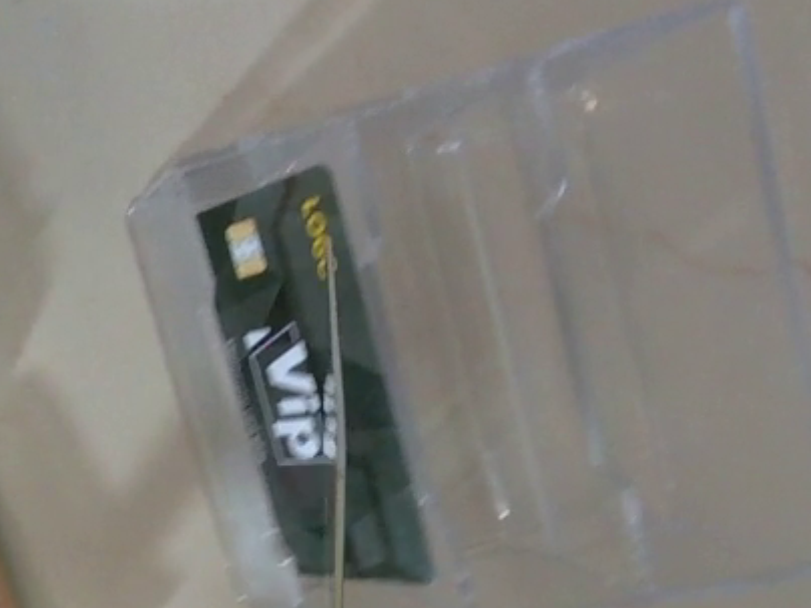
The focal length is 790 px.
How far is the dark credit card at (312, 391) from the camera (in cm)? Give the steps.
Physical size ~ 8.3 cm
Edges: (259, 190), (361, 576)
Size in pixels = sqrt((361 - 259)**2 + (576 - 190)**2) = 399 px
Distance from the camera = focal length * physical size / size in pixels = 790 * 8.3 / 399 = 16.4 cm
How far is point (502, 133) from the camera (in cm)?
19.1
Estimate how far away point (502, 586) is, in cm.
20.5
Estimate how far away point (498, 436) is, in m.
0.200
